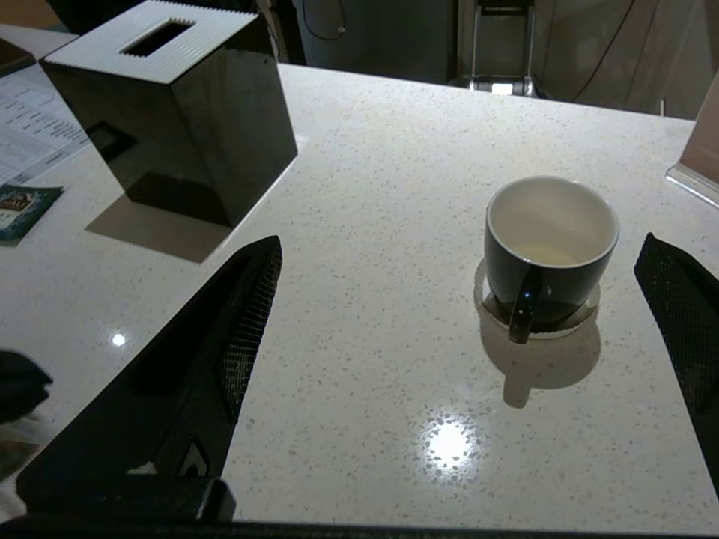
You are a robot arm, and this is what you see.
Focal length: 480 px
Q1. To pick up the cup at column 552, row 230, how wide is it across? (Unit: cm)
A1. Best guess: 9.6cm.

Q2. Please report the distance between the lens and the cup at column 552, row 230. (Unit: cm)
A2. 35.7cm or so.

